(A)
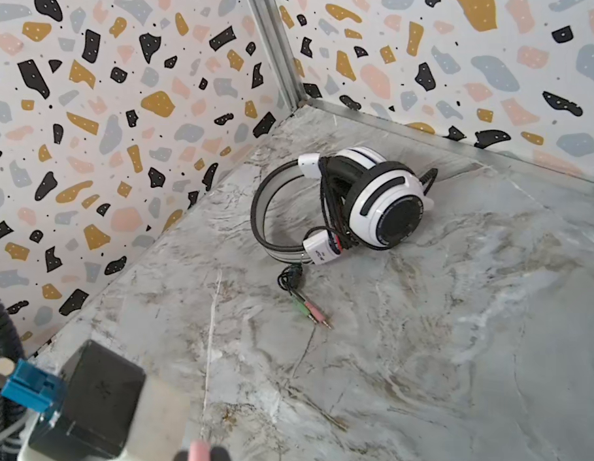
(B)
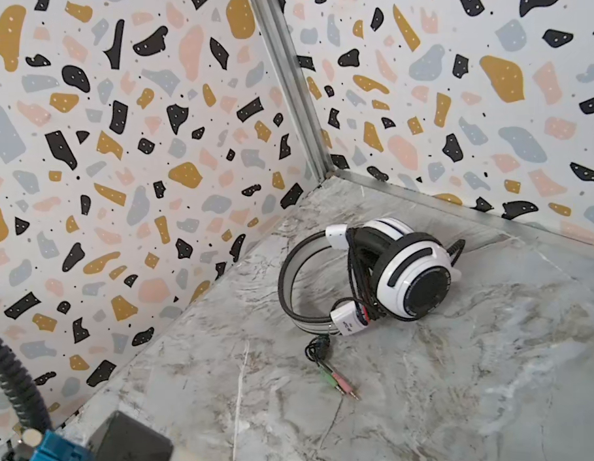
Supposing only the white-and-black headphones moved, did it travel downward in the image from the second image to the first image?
no
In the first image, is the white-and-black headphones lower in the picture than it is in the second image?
no
